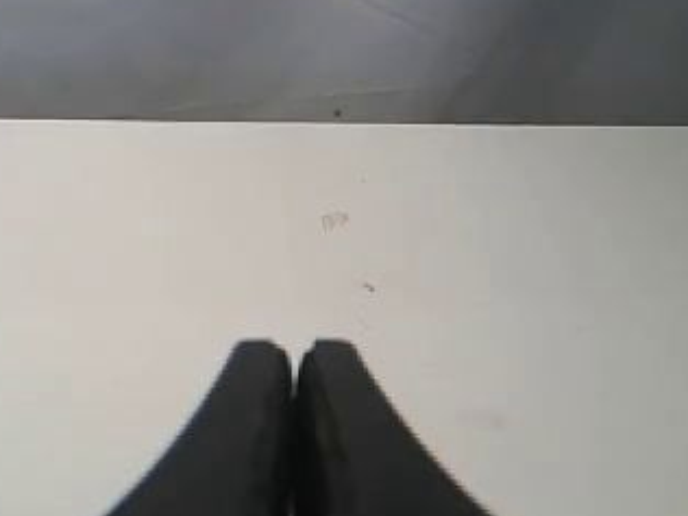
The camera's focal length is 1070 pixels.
* **distance camera to the spot at (x=332, y=390):** 4in.
* **the spot at (x=86, y=94) distance from viewpoint:** 39in.
* **range to the spot at (x=538, y=504):** 16in.
* **the spot at (x=292, y=194) depth (from camera):** 24in.
* **the spot at (x=255, y=53) to the spot at (x=686, y=490) depth separation:** 22in.
* **sensor-to-spot at (x=275, y=473) distance:** 4in.
* **line length the spot at (x=275, y=473) to the spot at (x=255, y=53):** 36in.
